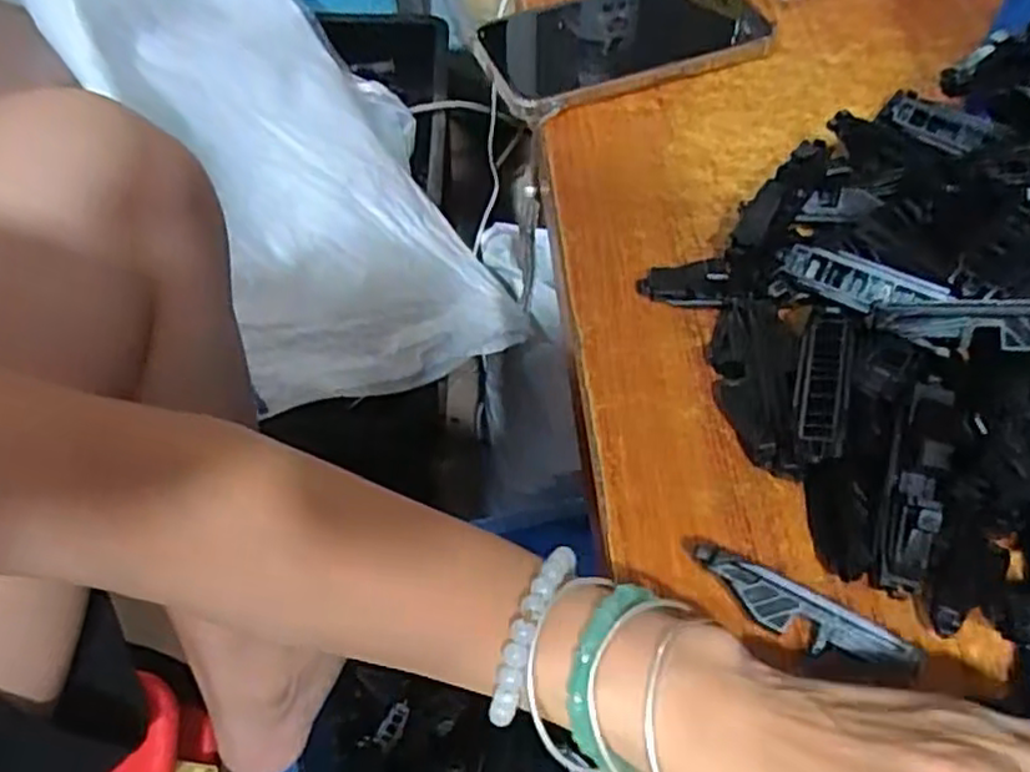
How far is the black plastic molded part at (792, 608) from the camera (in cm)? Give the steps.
Edge pixels: (689, 551), (916, 673)
Actual span ~ 9.1 cm
Span in pixels = sqrt((916 - 689)**2 + (673 - 551)**2) = 258 px
Focal length ~ 790 px
Distance = focal length * actual span / span in pixels = 790 * 9.1 / 258 = 27.9 cm
